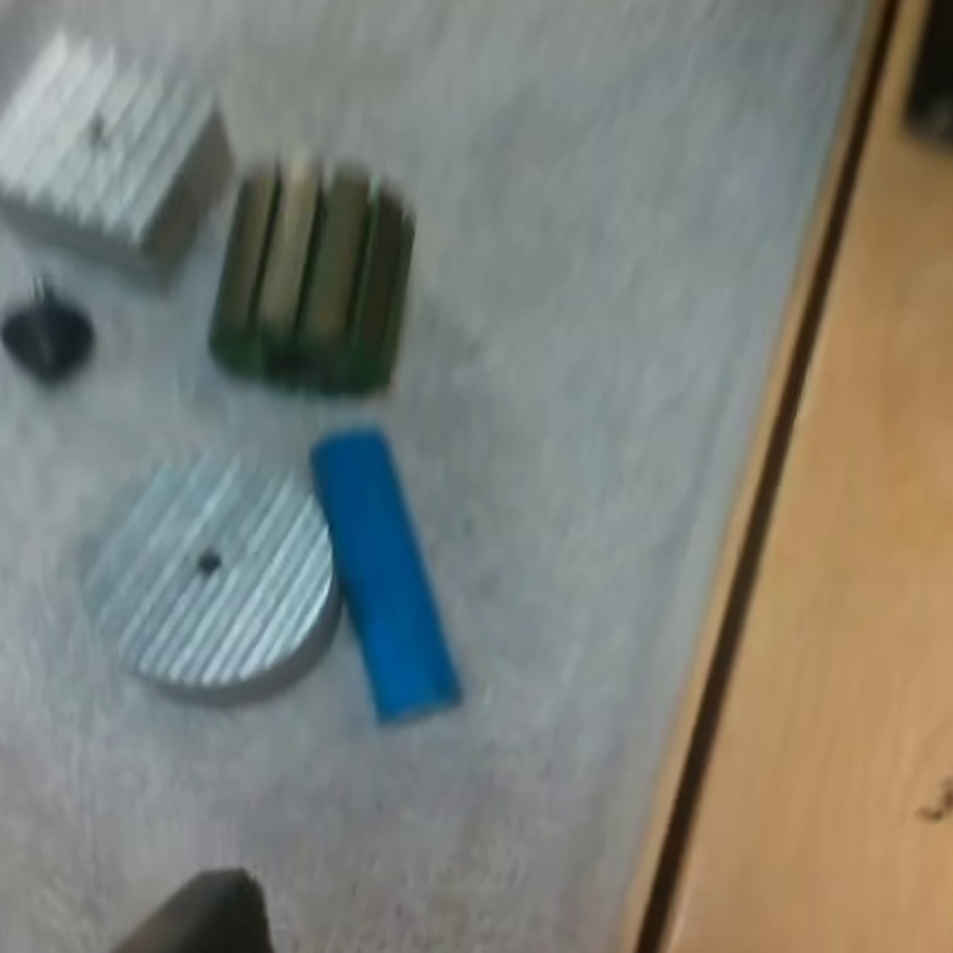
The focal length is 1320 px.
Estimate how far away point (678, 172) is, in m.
0.33
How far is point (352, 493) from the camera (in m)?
0.28
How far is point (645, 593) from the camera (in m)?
0.29
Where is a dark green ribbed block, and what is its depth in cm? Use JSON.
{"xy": [311, 287], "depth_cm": 27.3}
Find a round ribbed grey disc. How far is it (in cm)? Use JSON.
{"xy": [211, 591], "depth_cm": 25.4}
